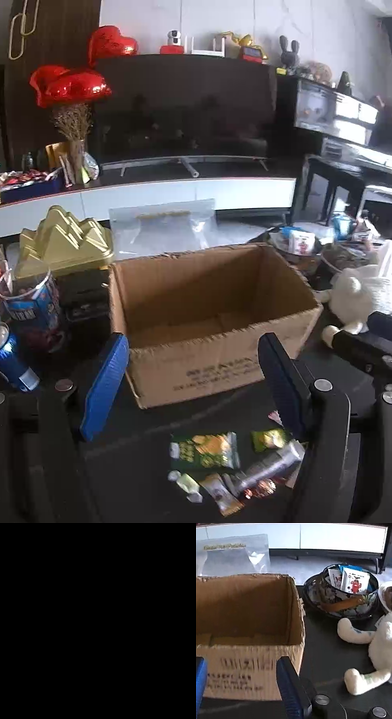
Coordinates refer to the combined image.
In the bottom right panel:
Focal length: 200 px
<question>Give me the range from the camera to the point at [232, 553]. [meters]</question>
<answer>0.420 meters.</answer>
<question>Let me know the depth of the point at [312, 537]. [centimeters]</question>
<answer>It's roughly 129.0 centimeters from the lens.</answer>
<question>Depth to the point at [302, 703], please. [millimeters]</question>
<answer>Maybe 81 millimeters.</answer>
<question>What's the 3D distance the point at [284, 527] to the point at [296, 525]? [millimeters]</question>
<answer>Close to 82 millimeters.</answer>
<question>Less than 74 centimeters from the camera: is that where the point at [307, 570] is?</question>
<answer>no</answer>
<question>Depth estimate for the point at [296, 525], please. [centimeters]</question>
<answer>122.2 centimeters, roughly.</answer>
